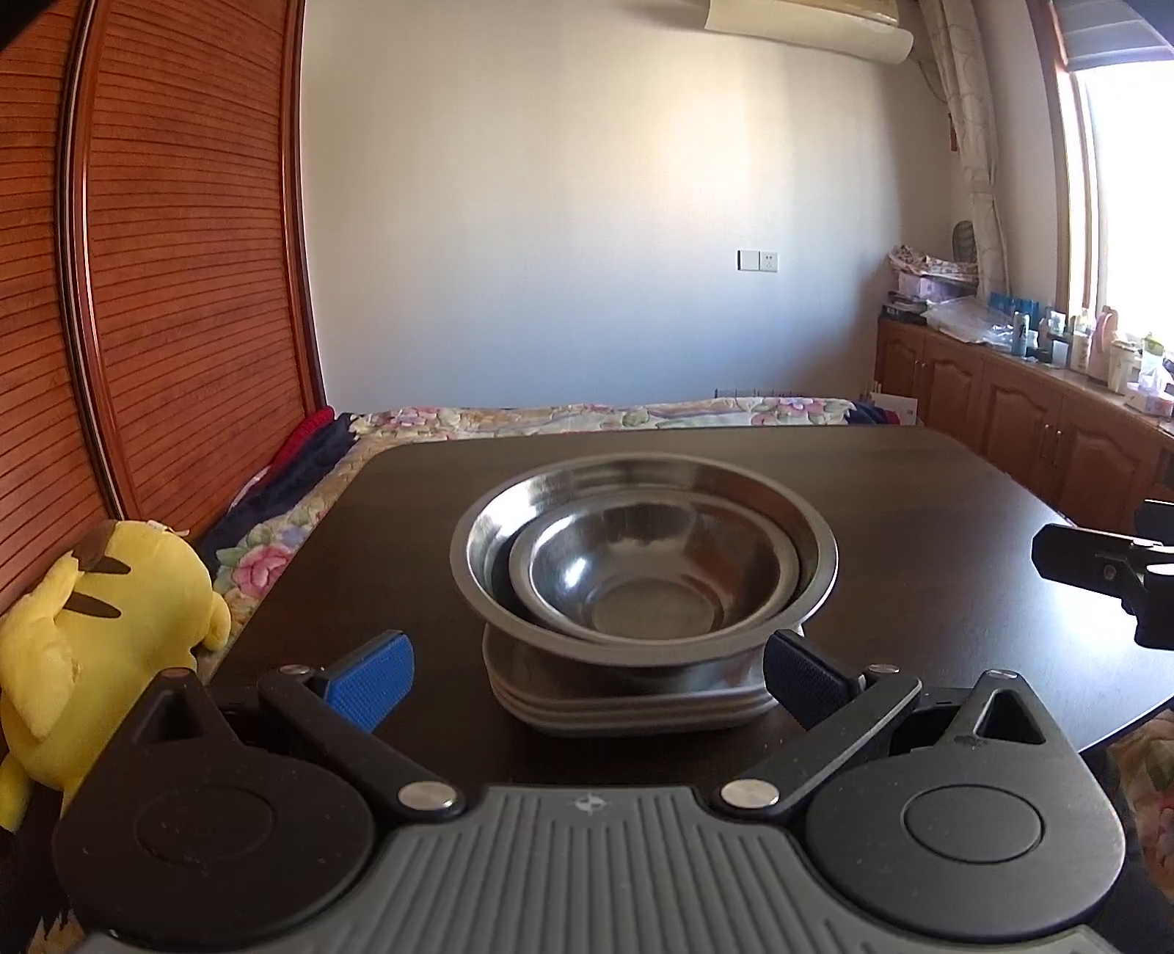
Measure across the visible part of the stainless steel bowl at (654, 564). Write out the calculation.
True size ≈ 13.7 cm
Edge pixels: (509, 564), (799, 564)
Size in pixels = 799 - 509 = 290 px
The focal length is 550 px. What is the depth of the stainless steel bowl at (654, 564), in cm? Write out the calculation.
Distance = focal length · true size / size in pixels = 550 · 13.7 / 290 = 26.0 cm
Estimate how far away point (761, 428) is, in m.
0.586
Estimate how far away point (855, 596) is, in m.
0.313
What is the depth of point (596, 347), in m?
2.179
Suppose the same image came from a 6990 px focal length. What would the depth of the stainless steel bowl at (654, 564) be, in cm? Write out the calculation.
Distance = focal length · true size / size in pixels = 6990 · 13.7 / 290 = 330.2 cm
